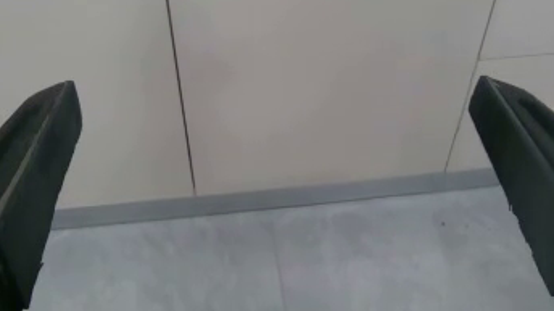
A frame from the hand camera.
How far is it from the point at (179, 242) over to the point at (321, 305), in cm? Just the number. Answer: 26.7
How far away from the viewer does the floor seen at (258, 284) sit, in cm? Just the number. Answer: 87.2
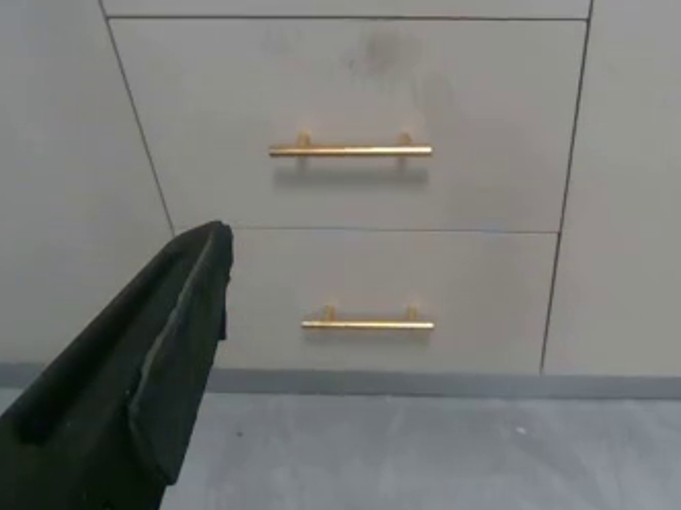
How far is it from the grey tiled floor seen at (464, 488) over to the point at (232, 87), in cm? Just the number. Answer: 54.1
How far away from the viewer does the grey tiled floor seen at (464, 488) sit, in cm? Just the number. Answer: 82.0
